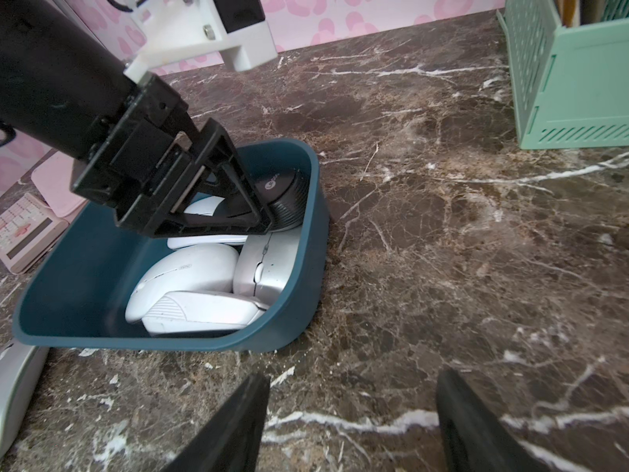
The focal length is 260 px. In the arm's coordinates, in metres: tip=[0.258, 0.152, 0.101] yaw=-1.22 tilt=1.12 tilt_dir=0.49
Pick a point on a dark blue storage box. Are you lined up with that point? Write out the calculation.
Dark blue storage box: pixel (170, 343)
Where the gripper would land, going straight down: (386, 413)
Gap right in the image ≈ -0.112 m
Gap up in the image ≈ 0.027 m
Image right, in the arm's axes = (cos(yaw), sin(yaw)) = (cos(-1.22), sin(-1.22)) = (0.344, -0.939)
Image up, in the arm's axes = (-sin(yaw), cos(yaw)) = (0.939, 0.344)
Move = gap right × image right + gap up × image up = -0.112 × (0.344, -0.939) + 0.027 × (0.939, 0.344) = (-0.013, 0.114) m
New position = tip + move = (0.258, 0.152) + (-0.013, 0.114) = (0.245, 0.266) m
Distance to move = √((-0.013)² + 0.114²) = 0.115 m
Lined up (within 0.02 m)? 0.115 ≥ 0.02, so no
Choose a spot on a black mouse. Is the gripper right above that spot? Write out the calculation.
Black mouse: pixel (283, 183)
Where the gripper would land, going straight down: (386, 413)
Gap right in the image ≈ -0.062 m
Gap up in the image ≈ 0.141 m
Image right, in the arm's axes = (cos(yaw), sin(yaw)) = (cos(-1.22), sin(-1.22)) = (0.344, -0.939)
Image up, in the arm's axes = (-sin(yaw), cos(yaw)) = (0.939, 0.344)
Move = gap right × image right + gap up × image up = -0.062 × (0.344, -0.939) + 0.141 × (0.939, 0.344) = (0.111, 0.107) m
New position = tip + move = (0.258, 0.152) + (0.111, 0.107) = (0.369, 0.259) m
Distance to move = √(0.111² + 0.107²) = 0.154 m
Lined up (within 0.02 m)? 0.154 ≥ 0.02, so no
